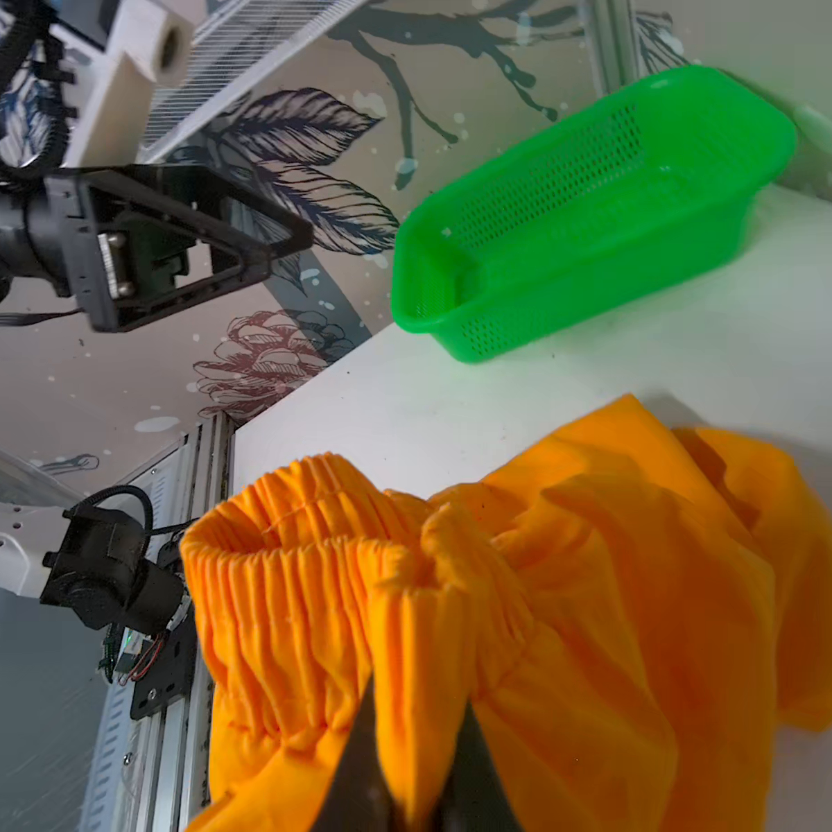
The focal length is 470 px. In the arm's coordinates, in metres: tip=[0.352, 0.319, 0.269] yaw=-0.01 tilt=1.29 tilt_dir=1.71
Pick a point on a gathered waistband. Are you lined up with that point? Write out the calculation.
Gathered waistband: pixel (313, 569)
Spot straight below the gripper: (618, 821)
Gap right in the picture ≈ -0.018 m
Gap up in the picture ≈ 0.020 m
Picture right, in the arm's axes = (cos(yaw), sin(yaw)) = (cos(-0.01), sin(-0.01)) = (1.000, -0.010)
Picture up, in the arm's axes = (-sin(yaw), cos(yaw)) = (0.010, 1.000)
Move = gap right * picture right + gap up * picture up = -0.018 * (1.000, -0.010) + 0.020 * (0.010, 1.000) = (-0.018, 0.020) m
Target = tip + move = (0.352, 0.319) + (-0.018, 0.020) = (0.334, 0.339) m
Distance to move = sqrt((-0.018)^2 + 0.020^2) = 0.027 m
Lined up (within 0.02 m)? 0.027 >= 0.02, so no
